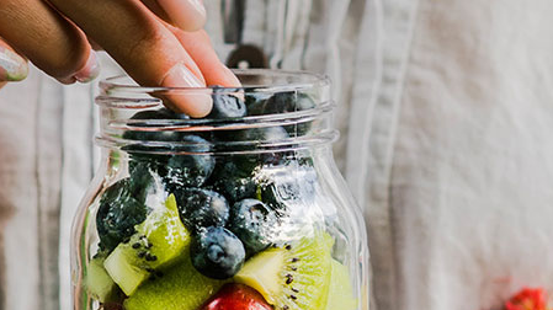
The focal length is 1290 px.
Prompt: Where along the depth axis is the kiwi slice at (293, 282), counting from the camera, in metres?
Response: 0.363 metres

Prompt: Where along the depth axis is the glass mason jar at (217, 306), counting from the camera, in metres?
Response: 0.352 metres

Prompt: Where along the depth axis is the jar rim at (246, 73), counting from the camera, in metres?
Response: 0.421 metres

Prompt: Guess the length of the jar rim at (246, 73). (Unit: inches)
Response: 2.8 inches

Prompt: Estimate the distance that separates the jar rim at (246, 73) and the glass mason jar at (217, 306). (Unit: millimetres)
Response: 102 millimetres

